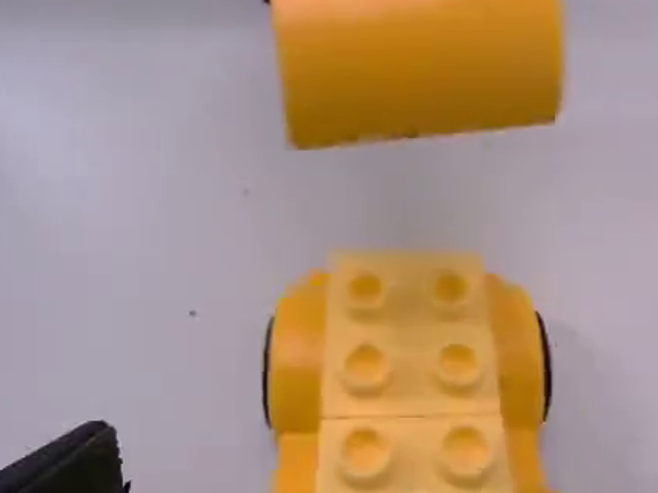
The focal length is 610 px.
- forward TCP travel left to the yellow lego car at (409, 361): 0.020 meters
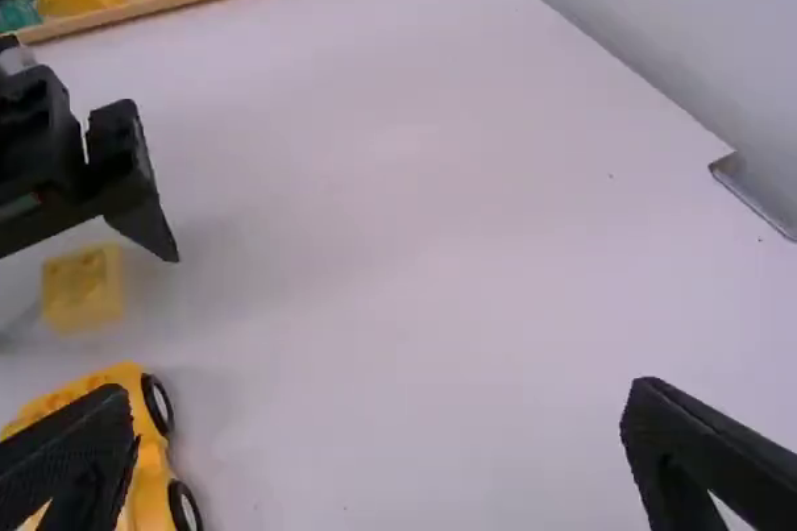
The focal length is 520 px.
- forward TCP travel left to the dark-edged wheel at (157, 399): 0.093 meters
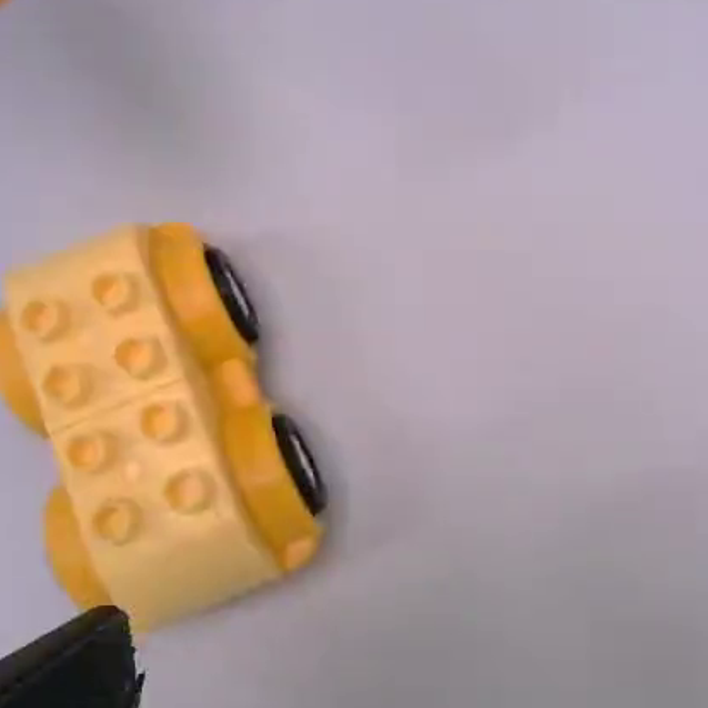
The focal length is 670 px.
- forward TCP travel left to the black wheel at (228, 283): 0.095 meters
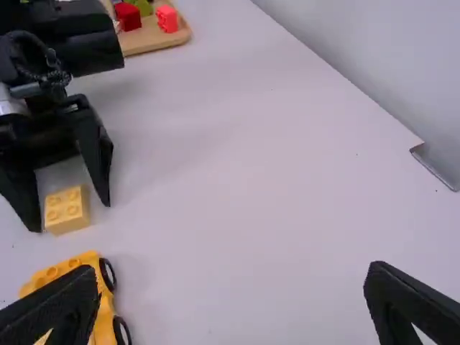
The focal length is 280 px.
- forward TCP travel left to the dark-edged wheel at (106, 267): 0.094 meters
